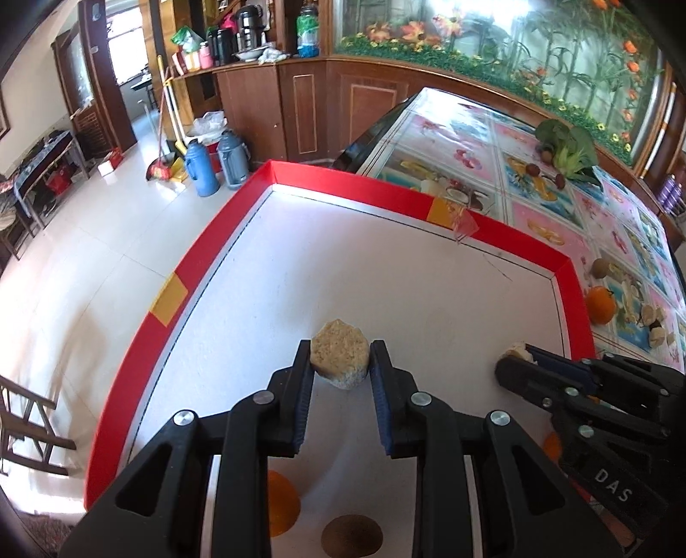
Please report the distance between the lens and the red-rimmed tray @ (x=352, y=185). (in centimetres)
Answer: ~17.9 centimetres.
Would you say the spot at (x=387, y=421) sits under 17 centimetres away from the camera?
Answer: Yes.
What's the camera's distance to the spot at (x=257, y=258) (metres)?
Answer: ~0.158 metres.
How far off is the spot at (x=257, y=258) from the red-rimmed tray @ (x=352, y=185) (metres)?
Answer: ~0.083 metres.
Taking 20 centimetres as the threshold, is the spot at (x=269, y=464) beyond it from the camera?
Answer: No.
